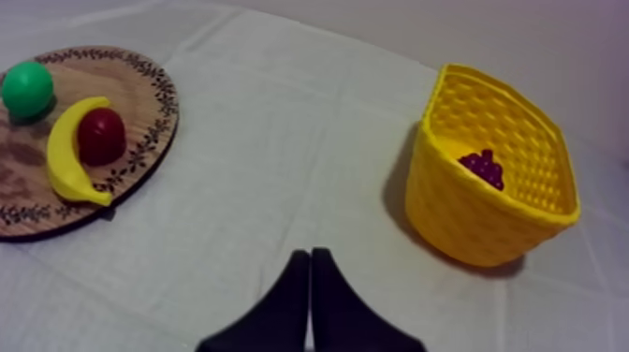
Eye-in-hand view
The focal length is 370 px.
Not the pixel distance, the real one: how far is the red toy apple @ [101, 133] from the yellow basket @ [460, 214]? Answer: About 12.3 inches.
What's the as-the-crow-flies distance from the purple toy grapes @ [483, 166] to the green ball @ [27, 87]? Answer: About 19.3 inches.
